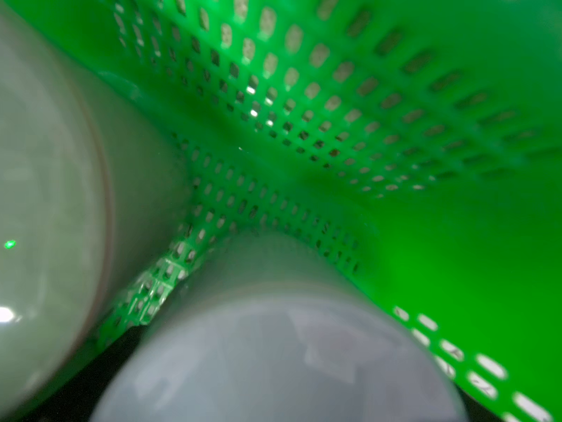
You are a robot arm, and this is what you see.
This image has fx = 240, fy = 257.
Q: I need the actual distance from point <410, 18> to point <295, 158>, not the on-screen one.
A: 2.8 inches
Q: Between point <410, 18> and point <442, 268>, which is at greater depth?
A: Point <442, 268>
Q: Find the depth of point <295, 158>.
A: 4.5 inches
